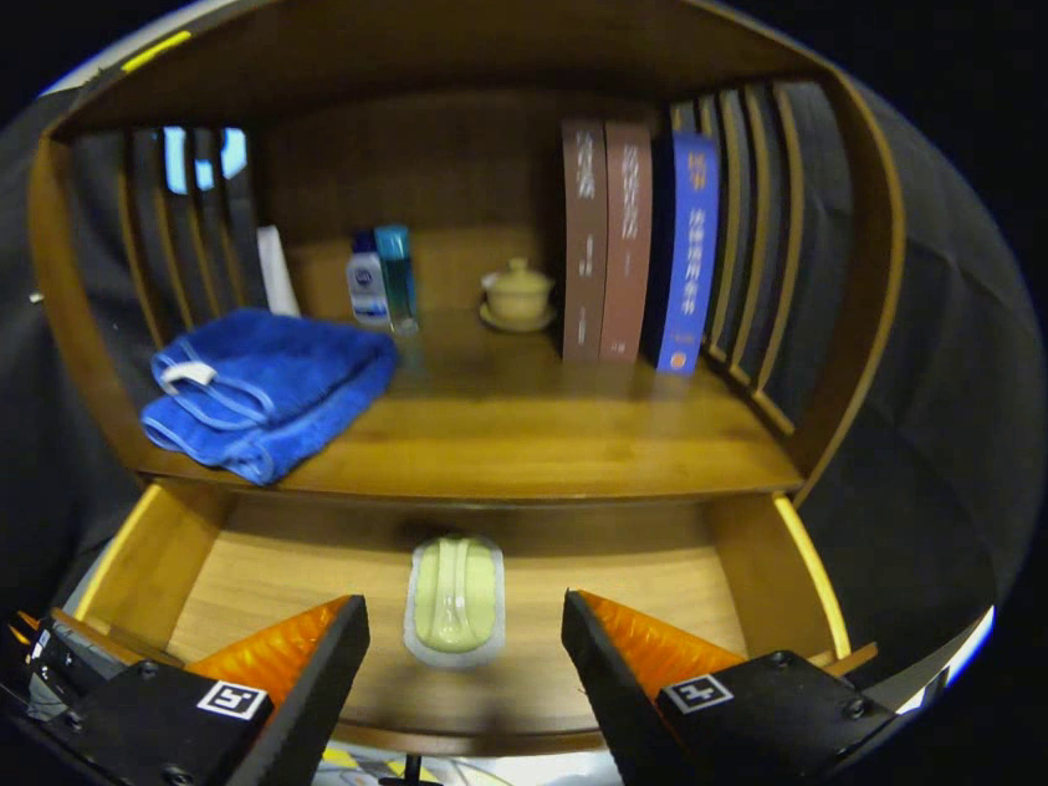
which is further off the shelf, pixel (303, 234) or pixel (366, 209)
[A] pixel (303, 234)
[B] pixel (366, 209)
[B] pixel (366, 209)
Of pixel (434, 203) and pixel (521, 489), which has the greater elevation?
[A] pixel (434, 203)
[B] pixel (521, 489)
[A] pixel (434, 203)
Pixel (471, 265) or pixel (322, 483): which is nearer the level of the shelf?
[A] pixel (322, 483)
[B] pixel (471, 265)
[A] pixel (322, 483)
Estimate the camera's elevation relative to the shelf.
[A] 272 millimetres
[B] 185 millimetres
[B] 185 millimetres
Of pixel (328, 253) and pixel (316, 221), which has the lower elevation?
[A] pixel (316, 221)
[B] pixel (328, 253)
[B] pixel (328, 253)
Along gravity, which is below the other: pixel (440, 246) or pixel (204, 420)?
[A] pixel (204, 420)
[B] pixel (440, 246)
[A] pixel (204, 420)
